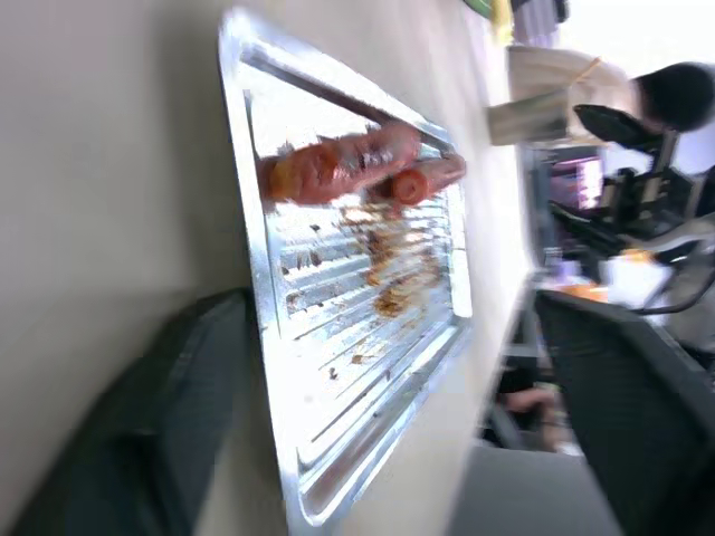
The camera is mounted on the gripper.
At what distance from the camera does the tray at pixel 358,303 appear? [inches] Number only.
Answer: 6.3
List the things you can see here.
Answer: A metal tray, two sausages, brown residue, a pale tabletop, dark gripper fingers and blurry equipment in the background.
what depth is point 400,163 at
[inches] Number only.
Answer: 6.3
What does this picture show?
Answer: A shiny ridged metal tray holding two reddish sausages and some brown residue sits on a pale surface, with dark gripper fingers at the edges and a blurry cluttered background.
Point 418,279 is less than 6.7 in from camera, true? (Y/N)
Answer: N
